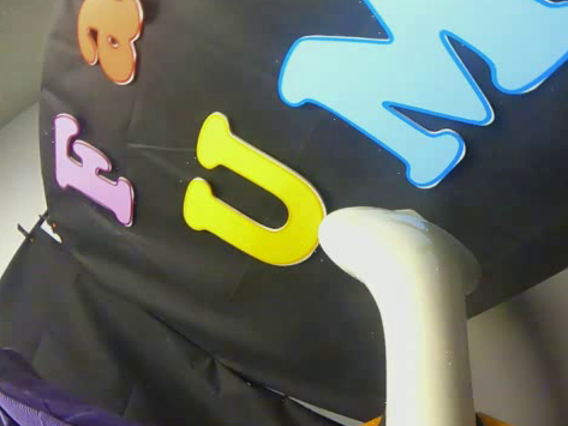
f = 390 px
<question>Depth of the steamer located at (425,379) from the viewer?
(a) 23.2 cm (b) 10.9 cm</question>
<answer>(b) 10.9 cm</answer>
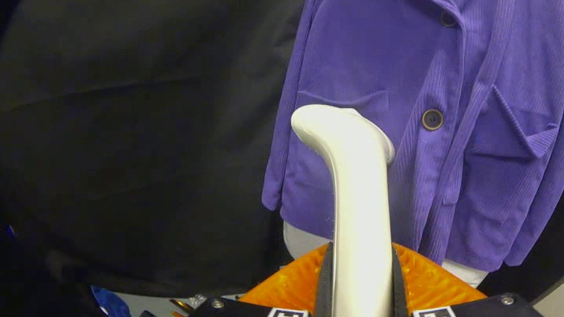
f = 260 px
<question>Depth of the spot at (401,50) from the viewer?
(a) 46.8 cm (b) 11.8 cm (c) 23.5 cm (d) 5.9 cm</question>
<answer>(c) 23.5 cm</answer>
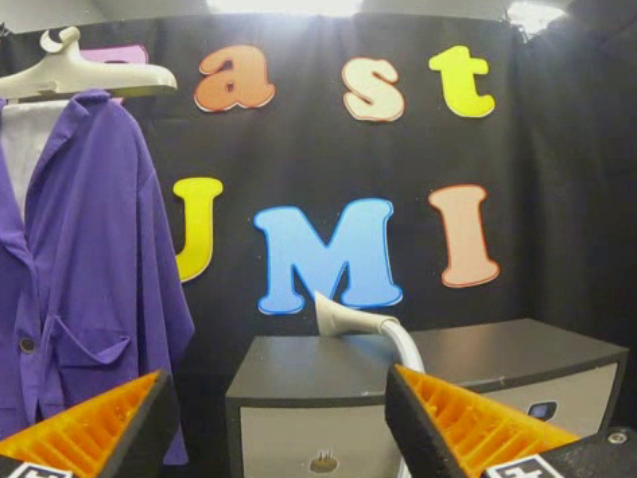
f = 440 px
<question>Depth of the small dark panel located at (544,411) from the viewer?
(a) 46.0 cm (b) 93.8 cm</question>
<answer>(a) 46.0 cm</answer>
